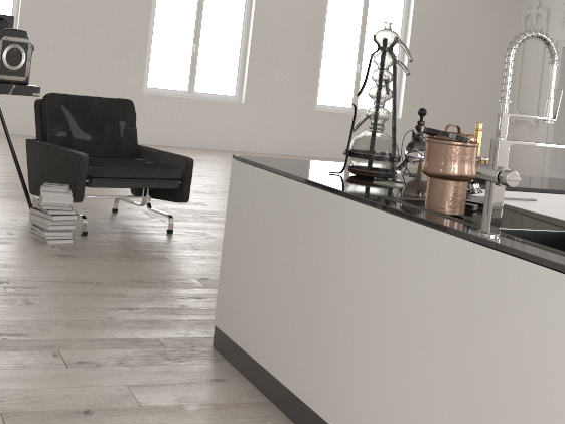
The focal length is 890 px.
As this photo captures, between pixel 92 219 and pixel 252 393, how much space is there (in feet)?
12.3

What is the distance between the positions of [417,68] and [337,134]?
2006mm

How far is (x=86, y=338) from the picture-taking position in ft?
13.4

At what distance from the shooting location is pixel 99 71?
13.9 meters

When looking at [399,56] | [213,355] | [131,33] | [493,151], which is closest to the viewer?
[493,151]

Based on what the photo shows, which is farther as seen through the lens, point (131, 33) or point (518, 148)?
point (518, 148)

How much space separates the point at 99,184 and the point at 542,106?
11650 millimetres

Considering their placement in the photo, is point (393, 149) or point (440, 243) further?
point (393, 149)

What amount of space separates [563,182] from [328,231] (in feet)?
6.30

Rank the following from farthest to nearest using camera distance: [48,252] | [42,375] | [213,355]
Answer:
[48,252]
[213,355]
[42,375]

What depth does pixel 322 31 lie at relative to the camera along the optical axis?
1535cm

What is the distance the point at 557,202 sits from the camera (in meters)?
4.17

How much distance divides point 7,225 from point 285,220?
3.53 meters

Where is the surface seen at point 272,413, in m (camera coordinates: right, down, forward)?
(-0.04, 0.75, 3.49)

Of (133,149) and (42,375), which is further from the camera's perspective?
(133,149)

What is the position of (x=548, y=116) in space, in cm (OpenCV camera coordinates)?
(75, -27, 250)

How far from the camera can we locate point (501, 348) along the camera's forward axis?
235cm

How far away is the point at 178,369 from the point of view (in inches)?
152

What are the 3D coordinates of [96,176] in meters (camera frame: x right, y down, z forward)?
(-1.32, -0.25, 6.32)

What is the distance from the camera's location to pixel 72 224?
241 inches

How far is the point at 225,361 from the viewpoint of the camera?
4.03m

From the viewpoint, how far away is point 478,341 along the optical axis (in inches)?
95.8

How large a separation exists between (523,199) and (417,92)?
12.6 m
